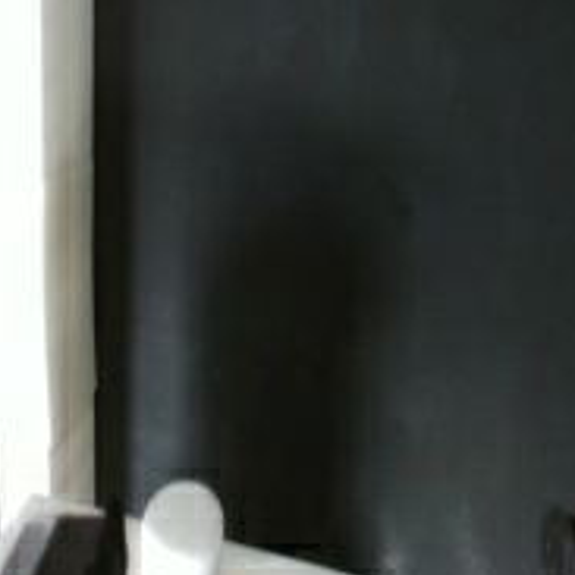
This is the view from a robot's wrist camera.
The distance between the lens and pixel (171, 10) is 0.175 meters.
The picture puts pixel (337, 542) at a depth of 0.194 meters.
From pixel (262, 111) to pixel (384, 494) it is 0.093 meters.
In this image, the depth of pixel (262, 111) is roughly 0.175 meters.
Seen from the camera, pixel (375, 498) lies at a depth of 0.189 meters.
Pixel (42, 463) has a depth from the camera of 0.171 meters.
